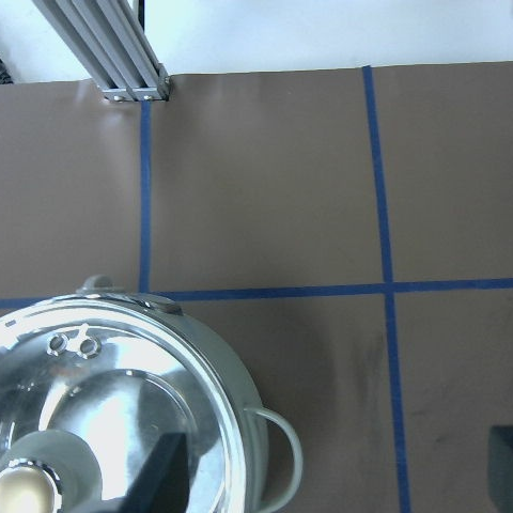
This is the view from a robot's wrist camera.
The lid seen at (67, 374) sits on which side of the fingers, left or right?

Left

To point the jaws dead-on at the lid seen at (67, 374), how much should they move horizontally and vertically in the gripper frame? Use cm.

Left: 20.7 cm, then down: 6.5 cm

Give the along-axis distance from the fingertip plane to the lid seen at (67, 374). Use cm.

25.4 cm

